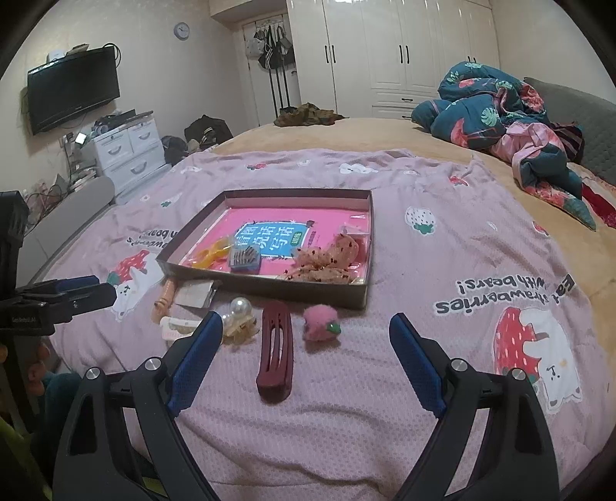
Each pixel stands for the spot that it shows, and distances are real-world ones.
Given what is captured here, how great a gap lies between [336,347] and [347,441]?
0.313ft

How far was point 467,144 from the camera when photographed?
2.661 ft

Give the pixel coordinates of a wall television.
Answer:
[73, 90]

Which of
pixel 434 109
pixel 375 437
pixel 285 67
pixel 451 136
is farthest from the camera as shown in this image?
pixel 285 67

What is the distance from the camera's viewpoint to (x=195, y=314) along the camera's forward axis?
26.7 centimetres

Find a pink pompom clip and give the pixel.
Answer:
(321, 324)

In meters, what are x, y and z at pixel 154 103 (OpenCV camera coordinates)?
(-1.409, -1.390, 1.529)

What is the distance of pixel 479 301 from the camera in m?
0.22

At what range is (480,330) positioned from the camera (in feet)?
0.63

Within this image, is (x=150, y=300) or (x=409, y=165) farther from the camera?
(x=409, y=165)

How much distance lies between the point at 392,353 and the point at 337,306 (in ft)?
0.28

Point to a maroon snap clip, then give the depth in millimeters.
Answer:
(275, 354), 217 millimeters

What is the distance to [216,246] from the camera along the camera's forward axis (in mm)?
353

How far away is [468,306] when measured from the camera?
22.2 centimetres

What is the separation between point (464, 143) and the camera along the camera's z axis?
0.82 meters

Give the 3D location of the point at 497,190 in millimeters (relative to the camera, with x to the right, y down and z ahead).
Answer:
(479, -156, 430)

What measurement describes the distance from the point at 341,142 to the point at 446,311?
32.77 inches

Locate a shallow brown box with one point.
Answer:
(367, 251)

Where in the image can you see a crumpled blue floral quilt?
(492, 115)

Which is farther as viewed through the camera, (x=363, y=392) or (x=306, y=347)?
(x=306, y=347)

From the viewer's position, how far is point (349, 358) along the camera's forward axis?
0.21 m

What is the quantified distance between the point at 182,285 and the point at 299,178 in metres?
0.36
